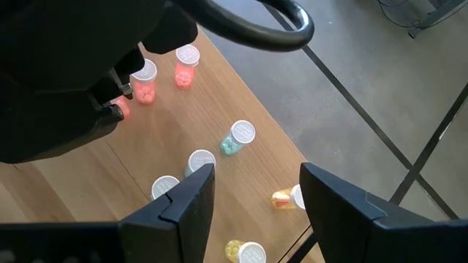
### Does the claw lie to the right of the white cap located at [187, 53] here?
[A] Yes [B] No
[A]

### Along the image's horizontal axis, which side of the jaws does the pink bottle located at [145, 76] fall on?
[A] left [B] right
[A]

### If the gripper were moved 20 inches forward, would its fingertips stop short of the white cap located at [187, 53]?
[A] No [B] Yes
[A]

